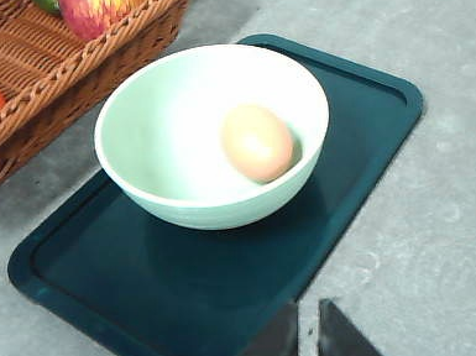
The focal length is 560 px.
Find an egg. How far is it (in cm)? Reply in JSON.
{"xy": [257, 140], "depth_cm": 34.0}
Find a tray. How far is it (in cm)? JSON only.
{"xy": [85, 260], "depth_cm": 33.4}
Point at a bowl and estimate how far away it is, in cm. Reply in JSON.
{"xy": [168, 155], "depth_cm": 36.0}
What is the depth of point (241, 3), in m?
0.503
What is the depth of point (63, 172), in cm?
38.4
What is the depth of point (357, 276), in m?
0.325
